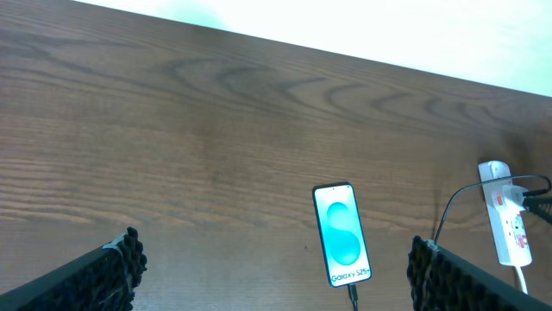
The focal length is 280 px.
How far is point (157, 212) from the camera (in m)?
0.40
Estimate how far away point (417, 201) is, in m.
0.53
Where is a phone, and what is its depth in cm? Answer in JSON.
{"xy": [338, 217], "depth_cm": 47.0}
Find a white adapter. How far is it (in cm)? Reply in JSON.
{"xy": [503, 193], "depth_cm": 52.8}
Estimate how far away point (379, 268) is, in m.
0.47
